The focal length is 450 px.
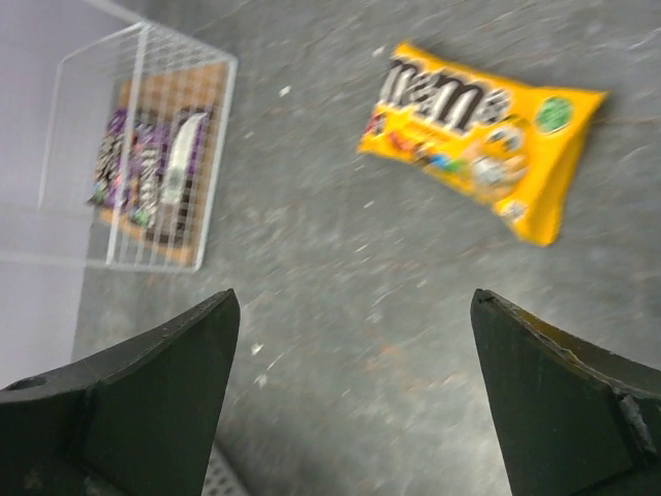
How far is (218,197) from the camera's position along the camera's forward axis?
417mm

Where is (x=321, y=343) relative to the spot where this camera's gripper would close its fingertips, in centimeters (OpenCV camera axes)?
(-1.3, 4.6, 14.9)

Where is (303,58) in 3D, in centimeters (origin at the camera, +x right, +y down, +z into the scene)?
(-2.0, -14.2, 33.6)

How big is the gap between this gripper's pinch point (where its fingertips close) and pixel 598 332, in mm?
105

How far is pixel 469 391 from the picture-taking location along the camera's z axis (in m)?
0.214

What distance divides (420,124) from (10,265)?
0.761 metres

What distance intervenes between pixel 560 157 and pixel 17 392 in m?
0.188

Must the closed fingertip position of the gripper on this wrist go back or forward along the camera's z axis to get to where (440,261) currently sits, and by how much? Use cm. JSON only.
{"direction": "forward", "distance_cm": 8.4}

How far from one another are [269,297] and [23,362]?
0.662 m

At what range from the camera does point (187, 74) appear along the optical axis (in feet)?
1.528

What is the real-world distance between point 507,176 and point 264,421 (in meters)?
0.254

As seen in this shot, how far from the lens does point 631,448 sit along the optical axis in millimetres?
59

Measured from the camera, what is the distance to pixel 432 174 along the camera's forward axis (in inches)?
9.45

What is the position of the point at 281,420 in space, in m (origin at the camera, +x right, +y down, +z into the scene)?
(-0.035, 0.124, 0.323)

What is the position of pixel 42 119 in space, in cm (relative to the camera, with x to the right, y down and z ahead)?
(-43.9, -19.7, 70.8)

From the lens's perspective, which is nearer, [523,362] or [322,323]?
[523,362]

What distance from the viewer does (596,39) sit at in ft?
0.597

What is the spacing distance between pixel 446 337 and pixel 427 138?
3.96 inches

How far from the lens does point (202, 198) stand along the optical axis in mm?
420

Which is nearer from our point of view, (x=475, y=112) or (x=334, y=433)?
(x=475, y=112)

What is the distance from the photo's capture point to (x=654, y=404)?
5.5cm

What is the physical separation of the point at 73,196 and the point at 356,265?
66.2 centimetres

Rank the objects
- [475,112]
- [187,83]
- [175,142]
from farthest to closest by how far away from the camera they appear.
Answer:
[187,83], [175,142], [475,112]

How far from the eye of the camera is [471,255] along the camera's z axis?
0.219 m

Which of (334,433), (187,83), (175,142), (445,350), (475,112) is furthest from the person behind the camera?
(187,83)

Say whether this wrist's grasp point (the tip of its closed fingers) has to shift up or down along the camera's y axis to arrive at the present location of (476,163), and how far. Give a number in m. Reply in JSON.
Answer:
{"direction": "up", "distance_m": 0.055}

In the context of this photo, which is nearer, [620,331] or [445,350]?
[620,331]
